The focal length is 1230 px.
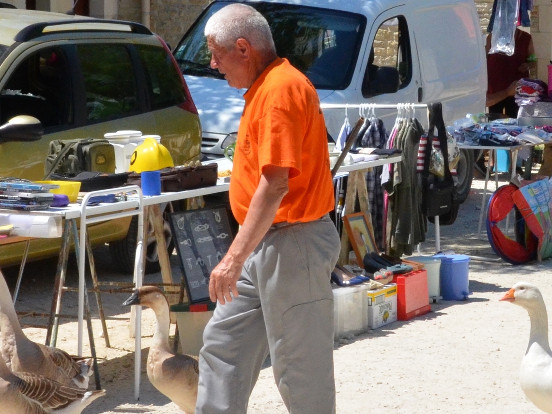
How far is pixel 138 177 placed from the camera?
22.1 ft

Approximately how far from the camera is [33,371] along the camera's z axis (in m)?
5.42

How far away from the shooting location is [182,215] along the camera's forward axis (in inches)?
282

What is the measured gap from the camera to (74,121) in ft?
27.4

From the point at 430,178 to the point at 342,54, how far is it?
2.15 metres

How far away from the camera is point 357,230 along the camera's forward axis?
8.72 m

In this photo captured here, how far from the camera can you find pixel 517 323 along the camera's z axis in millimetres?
8260

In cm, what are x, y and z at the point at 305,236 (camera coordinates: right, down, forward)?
(11, 11, 469)

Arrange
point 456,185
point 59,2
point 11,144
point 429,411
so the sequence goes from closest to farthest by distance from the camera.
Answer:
point 429,411 < point 11,144 < point 456,185 < point 59,2

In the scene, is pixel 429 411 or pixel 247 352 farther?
pixel 429 411

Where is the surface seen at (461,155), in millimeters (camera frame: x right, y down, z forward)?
(1926, -535, 12966)

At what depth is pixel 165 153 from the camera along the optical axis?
700cm

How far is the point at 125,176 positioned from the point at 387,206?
119 inches

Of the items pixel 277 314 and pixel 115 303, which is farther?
pixel 115 303

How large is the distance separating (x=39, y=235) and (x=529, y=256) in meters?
5.62

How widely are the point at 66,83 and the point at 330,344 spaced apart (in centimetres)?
420

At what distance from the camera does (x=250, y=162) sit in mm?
4692

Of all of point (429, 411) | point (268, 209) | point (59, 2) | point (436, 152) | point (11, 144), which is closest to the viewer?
point (268, 209)

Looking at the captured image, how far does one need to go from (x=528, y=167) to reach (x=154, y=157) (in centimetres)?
610

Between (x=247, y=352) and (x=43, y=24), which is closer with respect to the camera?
(x=247, y=352)

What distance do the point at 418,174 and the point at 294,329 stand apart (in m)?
4.64

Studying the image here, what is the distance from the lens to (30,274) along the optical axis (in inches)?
355

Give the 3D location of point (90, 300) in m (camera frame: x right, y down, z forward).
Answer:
(-1.30, 0.66, 8.60)
